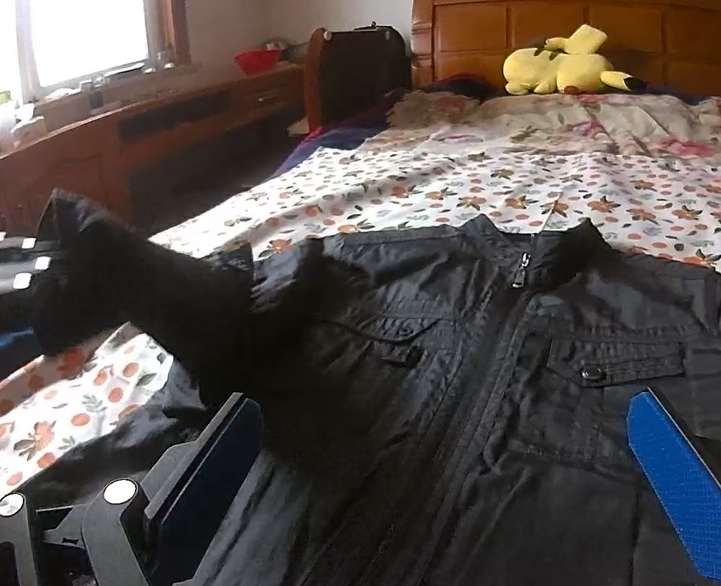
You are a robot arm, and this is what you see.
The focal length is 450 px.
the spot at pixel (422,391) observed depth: 34.3cm
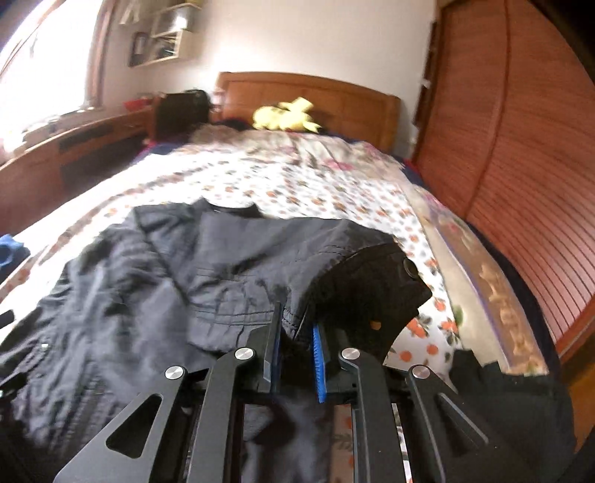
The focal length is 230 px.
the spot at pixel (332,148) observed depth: 128.7cm
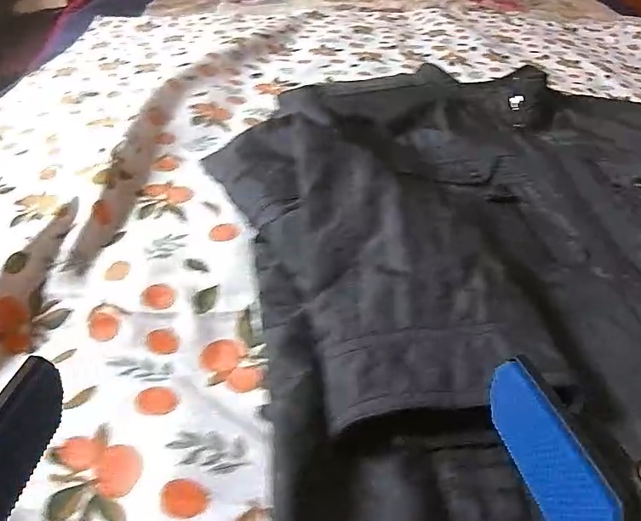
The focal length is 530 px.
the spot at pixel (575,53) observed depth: 81.2cm
